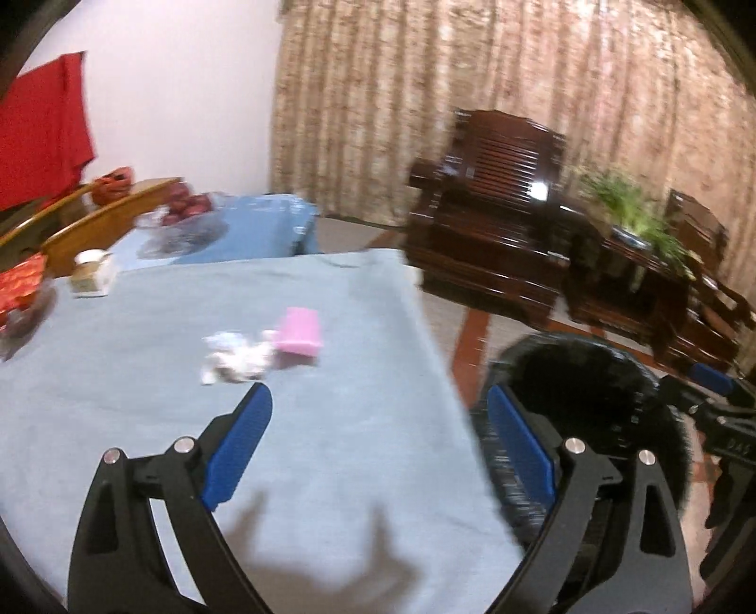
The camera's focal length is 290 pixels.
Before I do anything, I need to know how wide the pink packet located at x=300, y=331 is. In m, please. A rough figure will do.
about 0.05 meters
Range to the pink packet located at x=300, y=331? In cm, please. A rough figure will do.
about 31 centimeters
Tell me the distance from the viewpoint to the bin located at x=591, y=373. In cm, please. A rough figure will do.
about 35 centimeters
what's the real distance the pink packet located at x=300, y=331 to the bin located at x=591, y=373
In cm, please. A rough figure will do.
about 42 centimeters
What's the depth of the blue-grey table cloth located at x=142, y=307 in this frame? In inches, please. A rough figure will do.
about 15 inches
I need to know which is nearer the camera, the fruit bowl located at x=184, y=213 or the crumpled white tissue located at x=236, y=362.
the crumpled white tissue
